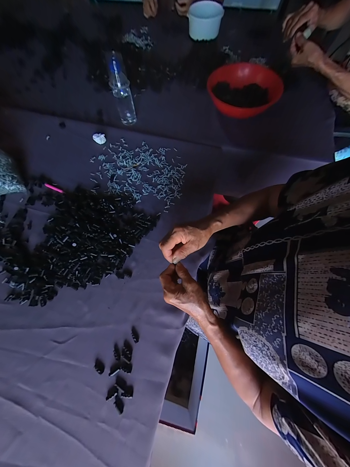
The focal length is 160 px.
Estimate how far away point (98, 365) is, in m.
0.349
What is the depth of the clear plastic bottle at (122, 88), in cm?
53.4
